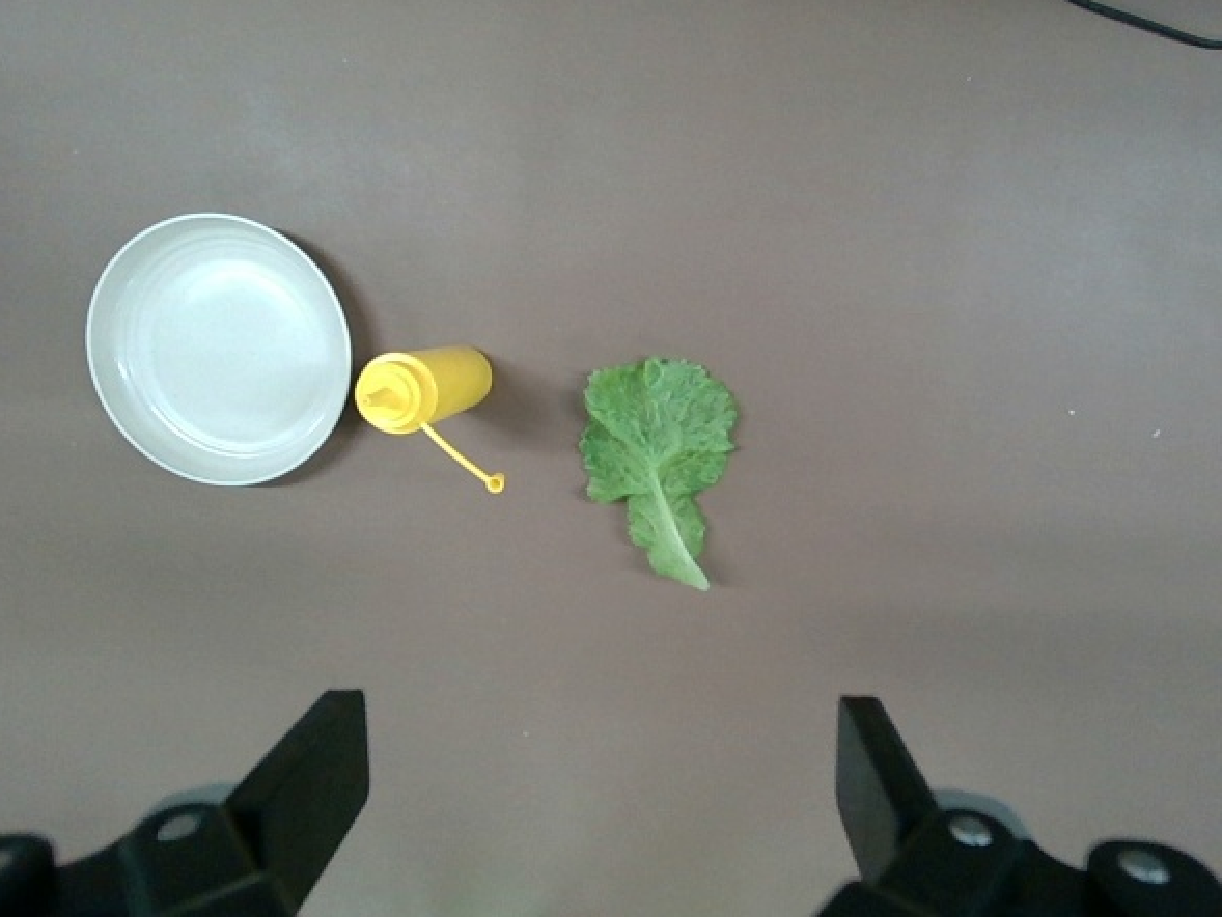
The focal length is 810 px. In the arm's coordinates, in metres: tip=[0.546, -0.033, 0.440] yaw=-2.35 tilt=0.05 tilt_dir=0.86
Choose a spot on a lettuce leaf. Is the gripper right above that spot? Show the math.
Lettuce leaf: pixel (654, 445)
Where the gripper would land: (670, 434)
Gap right in the image ~ -0.011 m
Gap up in the image ~ -0.007 m
Image right, in the arm's axes = (cos(yaw), sin(yaw)) = (cos(-2.35), sin(-2.35)) = (-0.703, -0.711)
Image up, in the arm's axes = (-sin(yaw), cos(yaw)) = (0.711, -0.703)
Move = gap right * image right + gap up * image up = -0.011 * (-0.703, -0.711) + (-0.007) * (0.711, -0.703) = (0.003, 0.013) m
Target = tip + move = (0.546, -0.033) + (0.003, 0.013) = (0.549, -0.020) m
Distance to move = sqrt(0.003**2 + 0.013**2) = 0.013 m
Lined up (within 0.02 m)? 0.013 < 0.02, so yes
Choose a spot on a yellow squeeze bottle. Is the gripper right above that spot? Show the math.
Yellow squeeze bottle: pixel (411, 388)
Where the gripper would land: (670, 434)
Gap right in the image ~ -0.146 m
Gap up in the image ~ 0.044 m
Image right, in the arm's axes = (cos(yaw), sin(yaw)) = (cos(-2.35), sin(-2.35)) = (-0.703, -0.711)
Image up, in the arm's axes = (-sin(yaw), cos(yaw)) = (0.711, -0.703)
Move = gap right * image right + gap up * image up = -0.146 * (-0.703, -0.711) + 0.044 * (0.711, -0.703) = (0.134, 0.073) m
Target = tip + move = (0.546, -0.033) + (0.134, 0.073) = (0.680, 0.040) m
Distance to move = sqrt(0.134**2 + 0.073**2) = 0.153 m
Lined up (within 0.02 m)? 0.153 >= 0.02, so no
